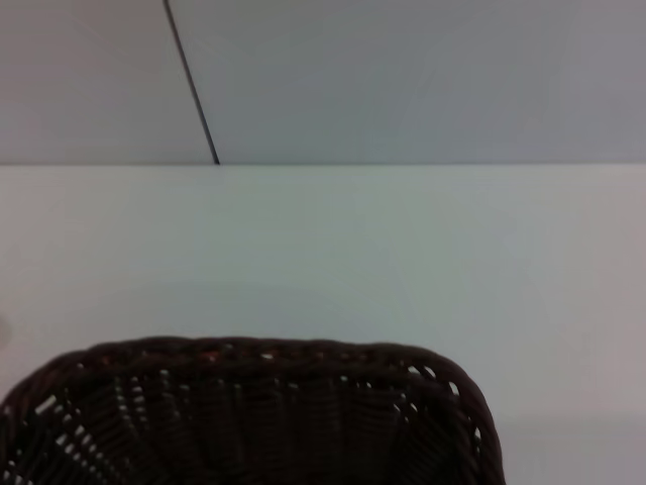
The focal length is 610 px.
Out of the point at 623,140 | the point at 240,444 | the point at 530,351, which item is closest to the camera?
the point at 240,444

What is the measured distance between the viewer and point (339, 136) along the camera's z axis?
45.9cm

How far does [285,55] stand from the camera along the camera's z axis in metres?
0.403

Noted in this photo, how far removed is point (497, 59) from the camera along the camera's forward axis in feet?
1.300

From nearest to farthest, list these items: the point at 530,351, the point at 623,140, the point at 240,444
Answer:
the point at 240,444
the point at 530,351
the point at 623,140

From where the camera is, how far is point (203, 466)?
0.318 m

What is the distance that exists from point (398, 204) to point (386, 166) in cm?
4.3

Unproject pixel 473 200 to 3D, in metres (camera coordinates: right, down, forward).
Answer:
(0.108, -0.033, 0.458)

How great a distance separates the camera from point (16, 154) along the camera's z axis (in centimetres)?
49.8

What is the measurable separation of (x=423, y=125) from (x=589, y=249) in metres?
0.144

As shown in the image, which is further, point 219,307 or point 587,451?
point 219,307

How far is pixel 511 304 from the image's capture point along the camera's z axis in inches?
15.64

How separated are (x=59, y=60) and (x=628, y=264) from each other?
0.410 meters

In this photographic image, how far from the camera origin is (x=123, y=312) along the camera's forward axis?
406 millimetres

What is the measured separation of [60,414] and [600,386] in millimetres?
290

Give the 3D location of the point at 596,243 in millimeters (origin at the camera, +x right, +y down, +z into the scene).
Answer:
(185, -1, 428)

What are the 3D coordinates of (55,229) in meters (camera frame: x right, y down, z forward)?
(-0.204, -0.010, 0.459)

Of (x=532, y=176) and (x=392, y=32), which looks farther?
(x=532, y=176)

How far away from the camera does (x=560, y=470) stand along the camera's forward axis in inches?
12.96

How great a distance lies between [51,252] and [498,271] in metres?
0.316

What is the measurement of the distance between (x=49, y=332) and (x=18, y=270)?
0.065m

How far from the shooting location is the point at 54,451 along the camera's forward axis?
27.9cm

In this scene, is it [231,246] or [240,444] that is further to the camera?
[231,246]
